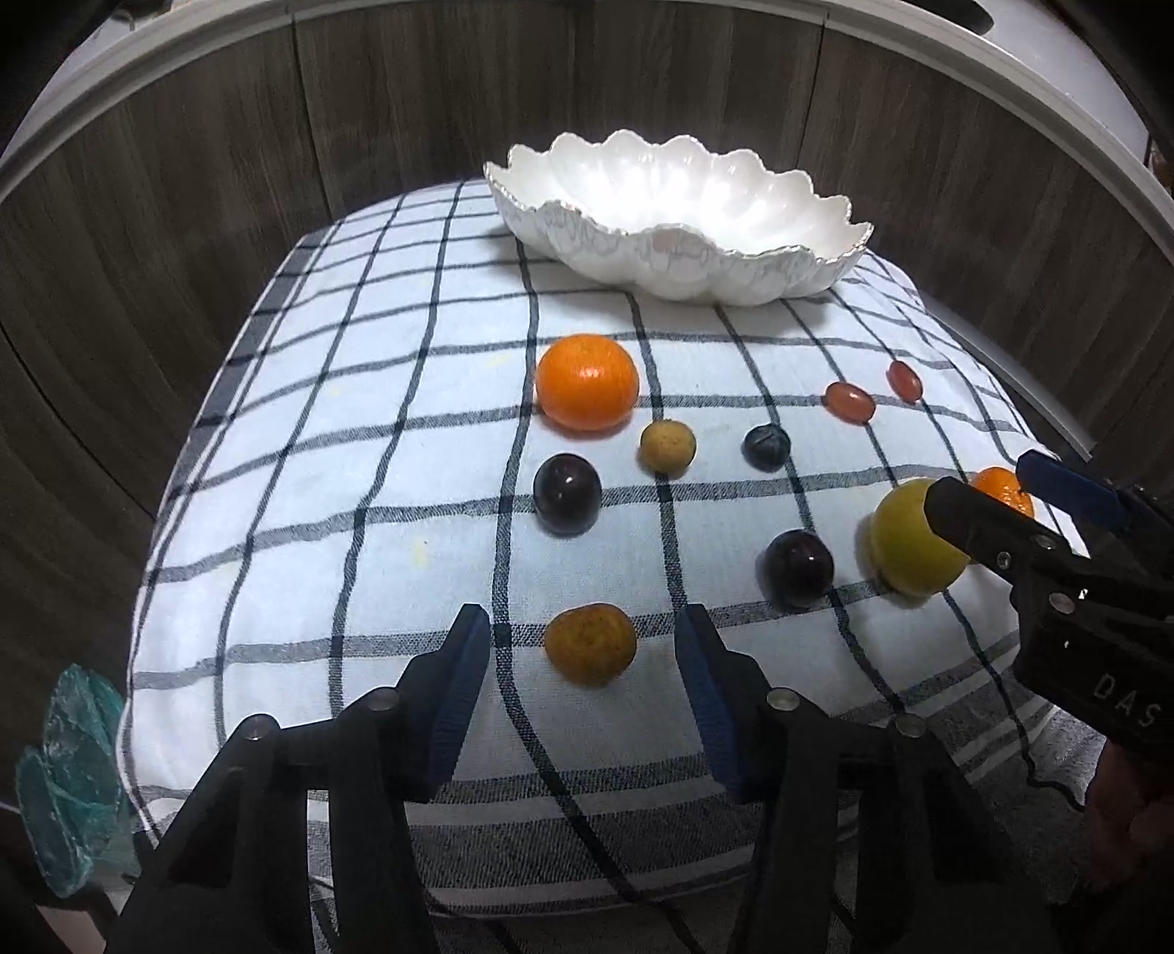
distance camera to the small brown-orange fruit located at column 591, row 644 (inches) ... 5
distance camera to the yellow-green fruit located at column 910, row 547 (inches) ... 5
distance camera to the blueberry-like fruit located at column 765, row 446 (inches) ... 7
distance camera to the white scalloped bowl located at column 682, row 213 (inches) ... 14
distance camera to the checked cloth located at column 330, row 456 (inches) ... 7
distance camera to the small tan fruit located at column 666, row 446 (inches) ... 7
